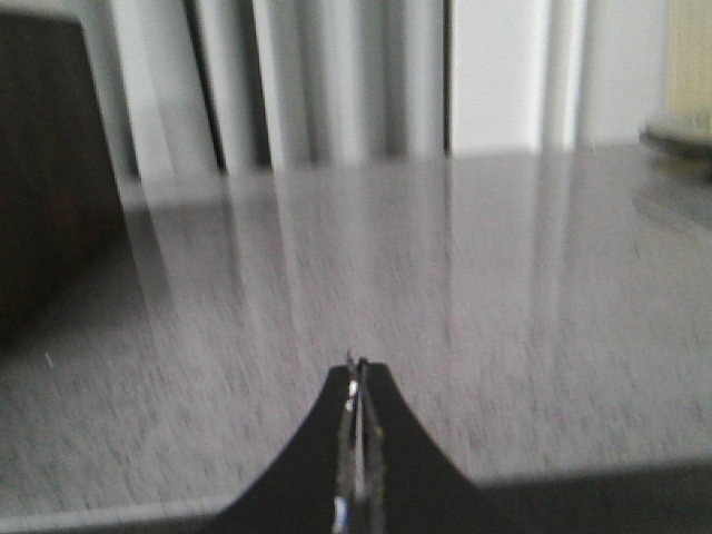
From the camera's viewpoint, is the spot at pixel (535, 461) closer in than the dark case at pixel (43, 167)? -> Yes
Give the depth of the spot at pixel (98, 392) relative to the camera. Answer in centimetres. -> It's 29.3 centimetres away.
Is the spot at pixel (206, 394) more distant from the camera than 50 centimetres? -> No
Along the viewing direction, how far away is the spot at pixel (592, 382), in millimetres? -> It's 272 millimetres away.
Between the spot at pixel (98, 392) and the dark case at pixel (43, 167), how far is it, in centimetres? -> The distance is about 19.4 centimetres.
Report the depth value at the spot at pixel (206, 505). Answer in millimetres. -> 217 millimetres.
